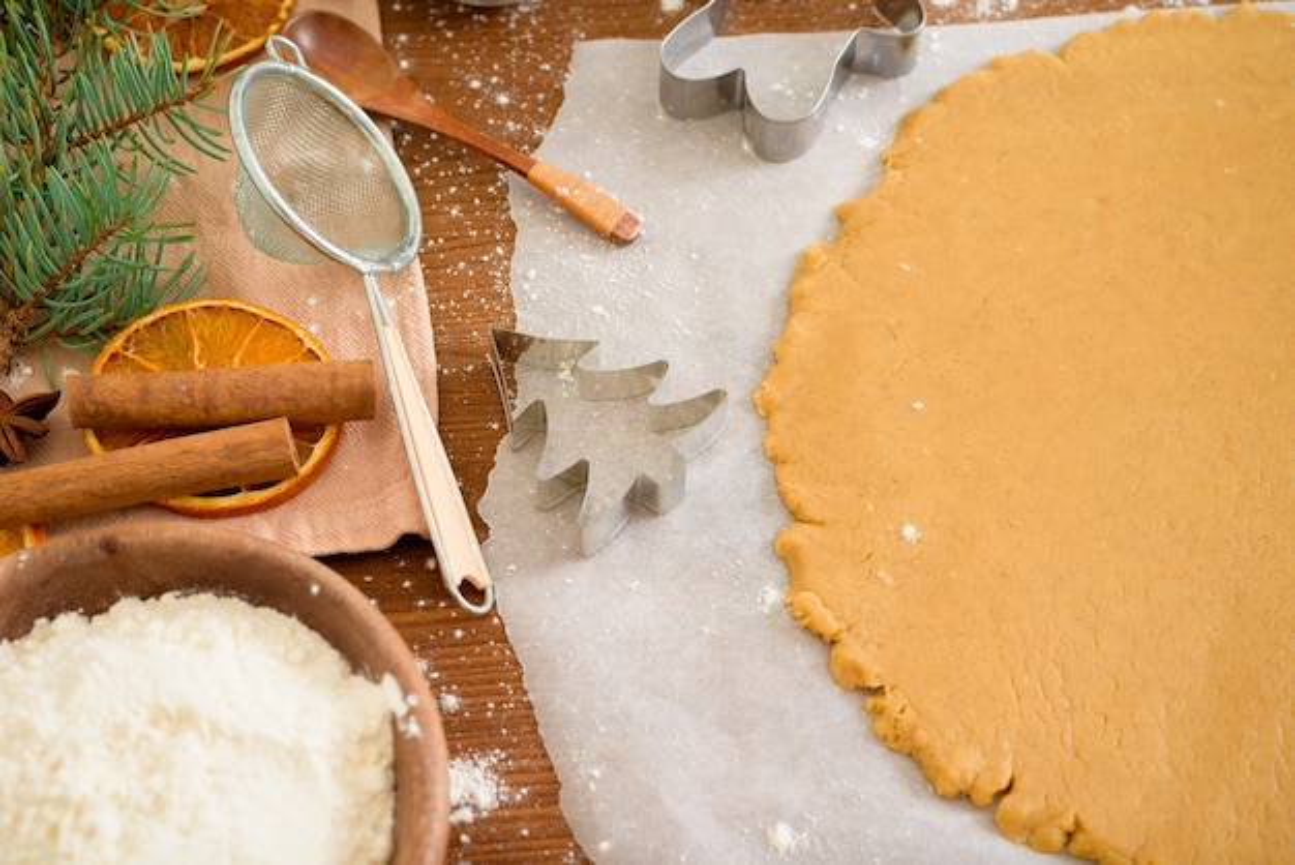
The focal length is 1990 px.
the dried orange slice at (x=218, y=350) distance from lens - 56 cm.
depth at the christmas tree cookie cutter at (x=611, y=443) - 55 cm.
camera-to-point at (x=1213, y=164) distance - 59 cm.
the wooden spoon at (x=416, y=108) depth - 60 cm.
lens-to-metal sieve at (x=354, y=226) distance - 58 cm.
